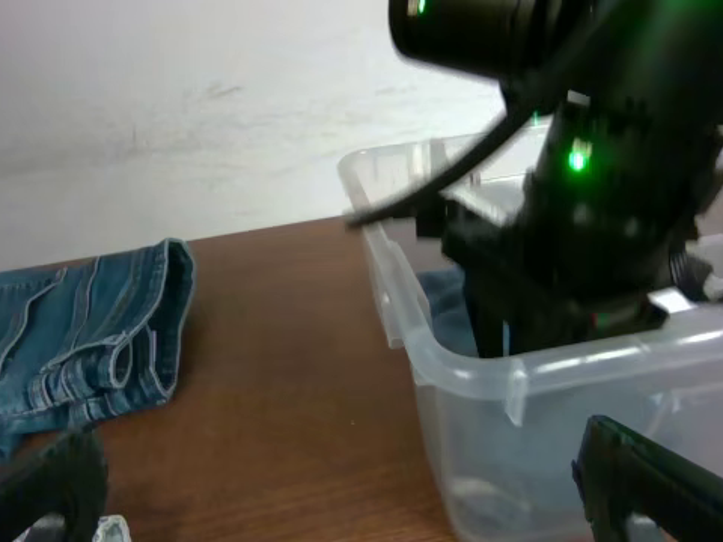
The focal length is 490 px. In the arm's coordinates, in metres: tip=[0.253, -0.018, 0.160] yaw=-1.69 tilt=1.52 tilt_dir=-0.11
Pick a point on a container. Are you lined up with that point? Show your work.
Container: pixel (714, 419)
Spot straight below the gripper: below the picture
Gap right in the picture ≈ 0.146 m
Gap up in the picture ≈ 0.082 m
Picture right, in the arm's axes = (cos(yaw), sin(yaw)) = (cos(-1.69), sin(-1.69)) = (-0.119, -0.993)
Picture up, in the arm's axes = (-sin(yaw), cos(yaw)) = (0.993, -0.119)
Move = gap right × picture right + gap up × picture up = 0.146 × (-0.119, -0.993) + 0.082 × (0.993, -0.119) = (0.064, -0.155) m
Target = tip + move = (0.253, -0.018) + (0.064, -0.155) = (0.317, -0.173) m
Distance to move = √(0.064² + (-0.155)²) = 0.168 m
Lined up (within 0.02 m)? 0.168 ≥ 0.02, so no
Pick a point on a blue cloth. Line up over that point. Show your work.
Blue cloth: pixel (15, 353)
Spot straight below the gripper: below the picture
Gap right in the picture ≈ -0.267 m
Gap up in the picture ≈ 0.225 m
Picture right, in the arm's axes = (cos(yaw), sin(yaw)) = (cos(-1.69), sin(-1.69)) = (-0.119, -0.993)
Picture up, in the arm's axes = (-sin(yaw), cos(yaw)) = (0.993, -0.119)
Move = gap right × picture right + gap up × picture up = -0.267 × (-0.119, -0.993) + 0.225 × (0.993, -0.119) = (0.255, 0.238) m
Target = tip + move = (0.253, -0.018) + (0.255, 0.238) = (0.508, 0.220) m
Distance to move = √(0.255² + 0.238²) = 0.349 m
Lined up before the move (within 0.02 m)? 0.349 ≥ 0.02, so no
